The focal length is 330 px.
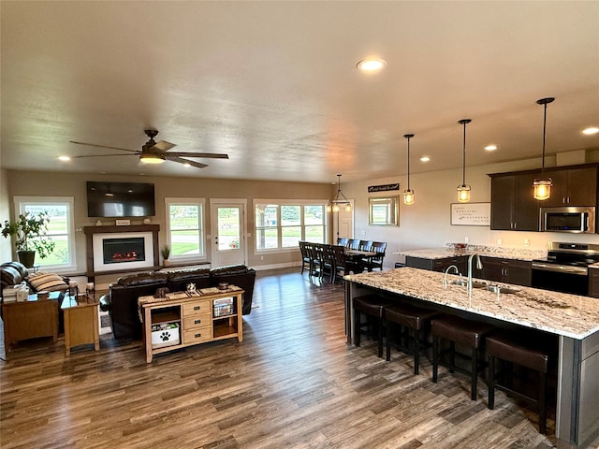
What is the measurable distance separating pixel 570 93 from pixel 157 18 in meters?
3.18

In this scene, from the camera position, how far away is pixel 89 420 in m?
2.73

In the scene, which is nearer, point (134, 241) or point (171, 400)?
point (171, 400)

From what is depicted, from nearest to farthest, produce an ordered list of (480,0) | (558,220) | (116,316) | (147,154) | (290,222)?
(480,0)
(147,154)
(116,316)
(558,220)
(290,222)

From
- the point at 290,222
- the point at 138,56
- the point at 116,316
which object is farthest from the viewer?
the point at 290,222

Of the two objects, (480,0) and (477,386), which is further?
(477,386)

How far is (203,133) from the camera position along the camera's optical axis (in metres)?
3.98

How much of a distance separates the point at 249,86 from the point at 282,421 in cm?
269

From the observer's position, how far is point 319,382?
3.29 m

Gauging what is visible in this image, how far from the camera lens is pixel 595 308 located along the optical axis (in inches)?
106

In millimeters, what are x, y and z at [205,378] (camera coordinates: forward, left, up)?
(3416, 977, -1600)

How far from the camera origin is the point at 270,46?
6.32 ft

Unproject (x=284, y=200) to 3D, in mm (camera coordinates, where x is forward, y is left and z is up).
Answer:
(10211, 480, 741)

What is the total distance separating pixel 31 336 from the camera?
13.9 feet

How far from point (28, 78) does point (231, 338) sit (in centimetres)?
349

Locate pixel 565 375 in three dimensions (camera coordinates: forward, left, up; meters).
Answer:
(2.30, -1.87, -1.06)

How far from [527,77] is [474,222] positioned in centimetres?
516

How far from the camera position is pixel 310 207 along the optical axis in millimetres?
10805

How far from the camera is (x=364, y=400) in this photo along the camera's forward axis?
2.96 meters

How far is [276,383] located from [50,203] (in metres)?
6.82

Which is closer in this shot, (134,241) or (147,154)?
(147,154)

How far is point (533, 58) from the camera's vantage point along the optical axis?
2.13 metres

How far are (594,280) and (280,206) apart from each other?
742 cm
